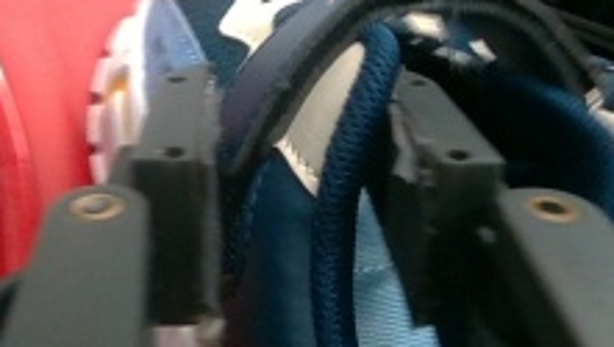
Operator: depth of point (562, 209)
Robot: 7.7 cm.
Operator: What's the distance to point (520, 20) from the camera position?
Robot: 11.7 cm.
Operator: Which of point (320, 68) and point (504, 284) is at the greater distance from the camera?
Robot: Point (320, 68).
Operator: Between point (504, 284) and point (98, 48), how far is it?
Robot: 15.7 cm.
